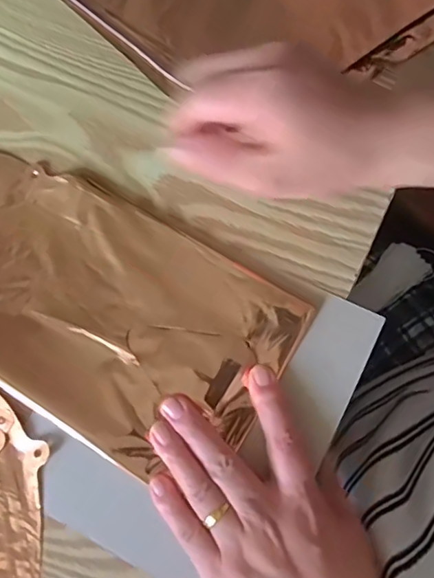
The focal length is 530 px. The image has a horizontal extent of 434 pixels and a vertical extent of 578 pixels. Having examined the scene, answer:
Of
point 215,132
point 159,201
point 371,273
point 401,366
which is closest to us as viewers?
point 215,132

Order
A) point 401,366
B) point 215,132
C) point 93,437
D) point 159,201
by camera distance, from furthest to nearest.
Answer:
point 401,366
point 159,201
point 93,437
point 215,132

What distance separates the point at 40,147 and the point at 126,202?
0.077m

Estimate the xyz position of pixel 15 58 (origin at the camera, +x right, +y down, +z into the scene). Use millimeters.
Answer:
(-148, -169, 380)

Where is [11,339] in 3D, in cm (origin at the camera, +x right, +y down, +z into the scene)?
(-12.7, 3.1, 32.3)

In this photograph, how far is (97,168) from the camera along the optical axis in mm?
358

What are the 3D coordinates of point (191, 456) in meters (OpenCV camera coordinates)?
(-0.015, 0.094, 0.303)

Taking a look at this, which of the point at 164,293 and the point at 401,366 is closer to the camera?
the point at 164,293

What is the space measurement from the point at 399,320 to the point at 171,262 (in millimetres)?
288

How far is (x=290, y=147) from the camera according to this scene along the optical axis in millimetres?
265

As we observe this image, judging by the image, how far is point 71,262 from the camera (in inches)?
13.33

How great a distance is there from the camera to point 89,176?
0.353 metres

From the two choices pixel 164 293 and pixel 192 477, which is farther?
pixel 164 293

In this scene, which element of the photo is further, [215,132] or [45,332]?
[45,332]

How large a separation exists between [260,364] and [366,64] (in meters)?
0.226

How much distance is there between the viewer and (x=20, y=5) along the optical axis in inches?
15.40

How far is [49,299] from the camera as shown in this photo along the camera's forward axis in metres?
0.332

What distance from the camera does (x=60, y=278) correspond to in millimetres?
335

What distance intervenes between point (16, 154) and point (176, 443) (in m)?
0.220

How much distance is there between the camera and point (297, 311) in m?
0.330

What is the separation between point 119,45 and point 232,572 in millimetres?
349

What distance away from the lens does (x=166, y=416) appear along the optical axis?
0.310m

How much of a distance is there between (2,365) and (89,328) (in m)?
0.056
